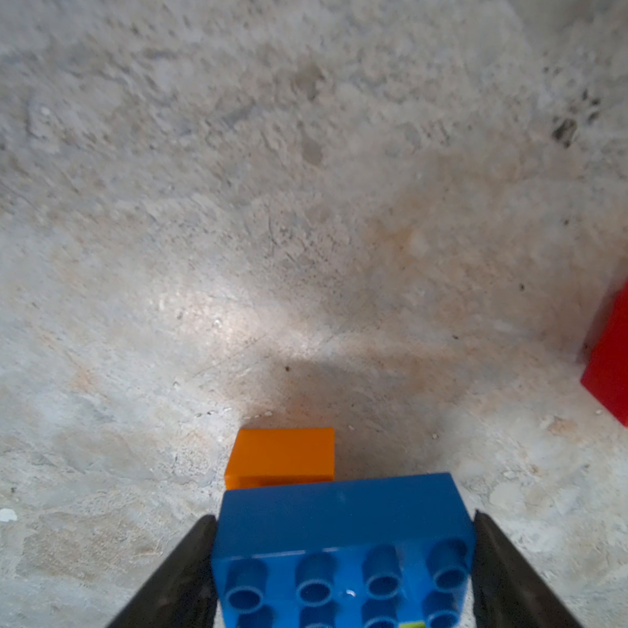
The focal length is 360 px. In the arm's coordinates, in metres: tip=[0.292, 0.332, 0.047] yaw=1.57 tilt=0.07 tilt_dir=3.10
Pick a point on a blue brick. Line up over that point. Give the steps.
Blue brick: at (337, 554)
Going straight down, the gripper lands at: (340, 530)
Offset right in the picture: about 0.000 m
Offset up in the picture: about 0.009 m (measured in the arm's xy plane; from this camera angle, the point appears below the landing spot)
Picture right, in the arm's axes = (cos(yaw), sin(yaw)) = (cos(1.57), sin(1.57)) = (0.001, 1.000)
Picture up, in the arm's axes = (-sin(yaw), cos(yaw)) = (-1.000, 0.001)
Move = offset right * picture right + offset up * picture up = 0.000 * (0.001, 1.000) + 0.009 * (-1.000, 0.001) = (-0.009, 0.000) m
New position = tip + move = (0.292, 0.332) + (-0.009, 0.000) = (0.283, 0.332) m
Distance to move = sqrt((-0.009)^2 + 0.000^2) = 0.009 m
Lined up already (within 0.02 m)? 0.009 < 0.02, so yes
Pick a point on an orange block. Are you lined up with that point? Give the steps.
Orange block: at (275, 458)
Going straight down, the gripper lands at: (340, 530)
Offset right in the picture: about -0.019 m
Offset up in the picture: about 0.007 m
Picture right, in the arm's axes = (cos(yaw), sin(yaw)) = (cos(1.57), sin(1.57)) = (0.001, 1.000)
Picture up, in the arm's axes = (-sin(yaw), cos(yaw)) = (-1.000, 0.001)
Move = offset right * picture right + offset up * picture up = -0.019 * (0.001, 1.000) + 0.007 * (-1.000, 0.001) = (-0.007, -0.019) m
New position = tip + move = (0.292, 0.332) + (-0.007, -0.019) = (0.285, 0.313) m
Distance to move = sqrt((-0.007)^2 + (-0.019)^2) = 0.02025 m
Lined up (within 0.02 m)? 0.02025 >= 0.02, so no
